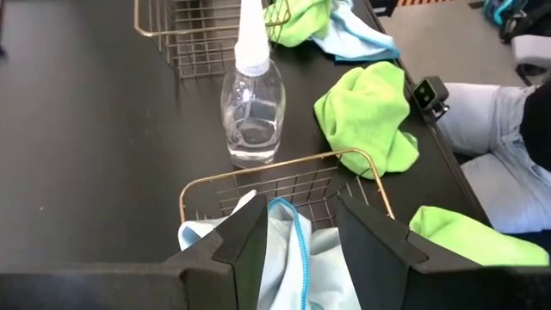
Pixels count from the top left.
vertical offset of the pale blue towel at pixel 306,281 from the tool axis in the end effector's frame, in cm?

down: 15.8

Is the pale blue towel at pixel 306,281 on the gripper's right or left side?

right

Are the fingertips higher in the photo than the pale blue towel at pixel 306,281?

yes

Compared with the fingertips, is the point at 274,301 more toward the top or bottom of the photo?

bottom

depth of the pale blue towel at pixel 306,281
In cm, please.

28.1

